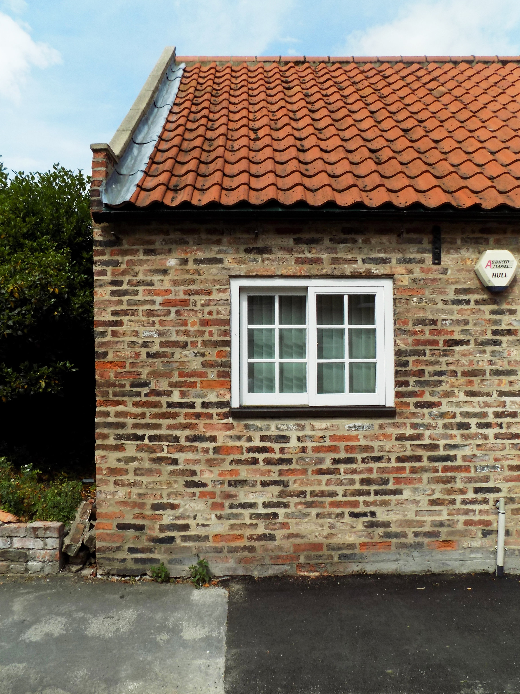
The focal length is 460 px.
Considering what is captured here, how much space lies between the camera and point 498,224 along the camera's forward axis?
4.33 meters

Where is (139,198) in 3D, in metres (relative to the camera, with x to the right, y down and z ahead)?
(-1.07, -1.31, 4.07)

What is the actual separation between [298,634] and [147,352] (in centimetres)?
254

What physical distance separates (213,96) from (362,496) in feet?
17.1

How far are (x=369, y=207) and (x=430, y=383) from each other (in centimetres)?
169

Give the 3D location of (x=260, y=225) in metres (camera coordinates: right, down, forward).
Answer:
(0.00, -1.10, 4.18)

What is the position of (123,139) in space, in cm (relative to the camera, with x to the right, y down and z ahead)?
(-139, -212, 470)

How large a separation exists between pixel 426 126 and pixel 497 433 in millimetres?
3493

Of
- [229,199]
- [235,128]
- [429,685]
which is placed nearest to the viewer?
[429,685]

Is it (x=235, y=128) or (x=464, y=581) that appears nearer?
(x=464, y=581)

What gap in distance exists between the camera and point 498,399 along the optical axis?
170 inches

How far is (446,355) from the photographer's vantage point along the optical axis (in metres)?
4.30

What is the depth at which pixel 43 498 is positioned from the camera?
4.64m

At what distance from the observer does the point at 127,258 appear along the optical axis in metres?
4.17

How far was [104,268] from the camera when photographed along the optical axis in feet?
13.6

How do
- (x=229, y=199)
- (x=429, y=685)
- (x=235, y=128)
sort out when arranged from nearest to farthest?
(x=429, y=685)
(x=229, y=199)
(x=235, y=128)

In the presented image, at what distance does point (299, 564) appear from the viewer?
13.9 ft

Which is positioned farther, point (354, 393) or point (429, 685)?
point (354, 393)

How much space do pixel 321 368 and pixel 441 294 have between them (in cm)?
130

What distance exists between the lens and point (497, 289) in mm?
4267

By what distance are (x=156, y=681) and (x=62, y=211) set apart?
545cm

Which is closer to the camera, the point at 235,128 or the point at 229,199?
the point at 229,199

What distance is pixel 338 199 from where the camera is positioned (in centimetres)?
408
